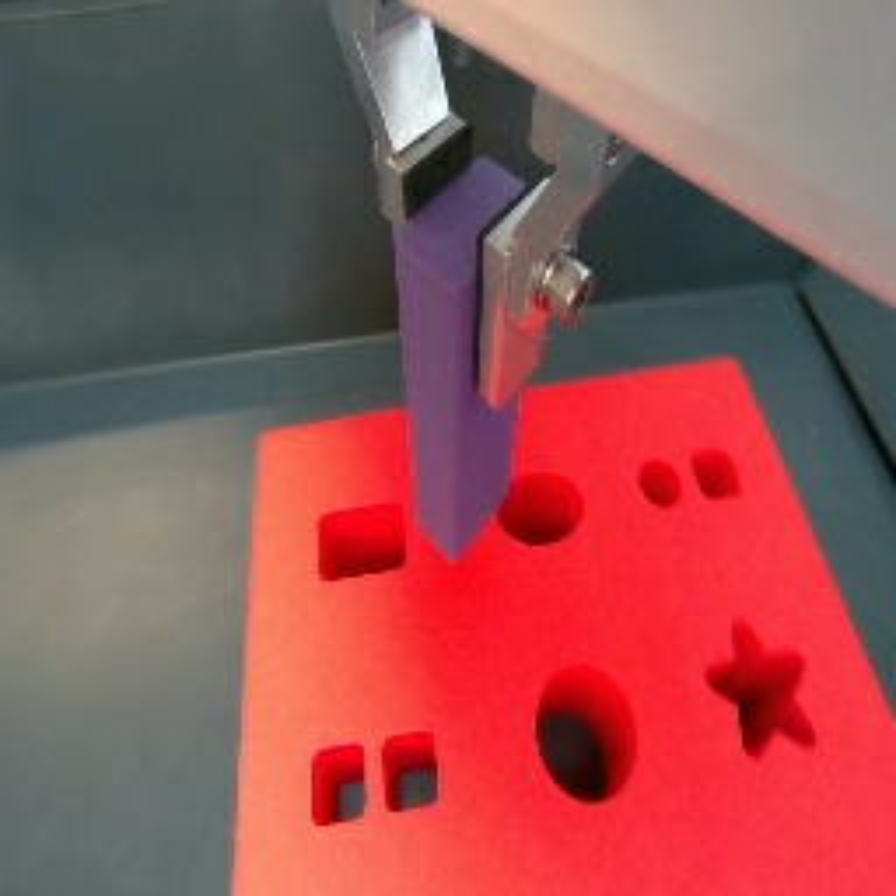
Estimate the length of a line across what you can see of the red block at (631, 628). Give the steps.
True size ≈ 22.9 cm
Endpoints: (250, 628), (852, 628)
Apparent size = 852 - 250 = 602 px
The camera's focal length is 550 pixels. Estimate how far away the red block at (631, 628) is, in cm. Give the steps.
Distance from the camera = focal length · true size / apparent size = 550 · 22.9 / 602 = 20.9 cm
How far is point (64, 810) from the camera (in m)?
0.229
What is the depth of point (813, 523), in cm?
27.9
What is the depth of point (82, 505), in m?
0.294
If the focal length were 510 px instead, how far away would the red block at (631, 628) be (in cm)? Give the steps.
Distance from the camera = focal length · true size / apparent size = 510 · 22.9 / 602 = 19.4 cm
